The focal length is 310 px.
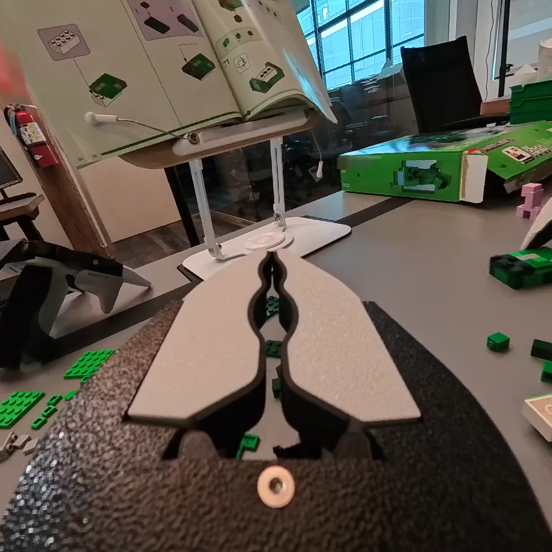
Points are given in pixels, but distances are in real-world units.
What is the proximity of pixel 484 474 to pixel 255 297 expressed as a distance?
0.220 feet

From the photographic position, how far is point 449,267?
0.31 metres

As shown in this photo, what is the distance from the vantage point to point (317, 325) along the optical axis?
3.44 inches

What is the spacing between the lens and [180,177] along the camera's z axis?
3.82m

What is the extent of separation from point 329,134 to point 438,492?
3.93 metres

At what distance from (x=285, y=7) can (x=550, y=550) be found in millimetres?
589

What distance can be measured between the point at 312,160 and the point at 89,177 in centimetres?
244.1

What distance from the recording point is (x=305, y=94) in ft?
1.18

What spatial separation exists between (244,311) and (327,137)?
3.88 meters

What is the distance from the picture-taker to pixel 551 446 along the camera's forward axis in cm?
15.0

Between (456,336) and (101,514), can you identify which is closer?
(101,514)

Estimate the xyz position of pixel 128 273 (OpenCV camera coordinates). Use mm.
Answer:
(-183, -3, 376)

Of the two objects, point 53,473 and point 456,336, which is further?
point 456,336

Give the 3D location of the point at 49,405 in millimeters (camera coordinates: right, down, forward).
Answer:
(-179, 102, 239)

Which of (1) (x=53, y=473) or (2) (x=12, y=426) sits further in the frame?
(2) (x=12, y=426)

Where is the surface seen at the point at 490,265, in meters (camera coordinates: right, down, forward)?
(0.194, -0.010, 0.280)

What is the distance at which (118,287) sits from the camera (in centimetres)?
37.3

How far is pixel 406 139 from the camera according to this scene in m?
0.64

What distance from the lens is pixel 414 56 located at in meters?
1.27

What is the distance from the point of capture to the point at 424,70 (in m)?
1.31

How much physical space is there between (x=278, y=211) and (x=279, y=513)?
483 mm
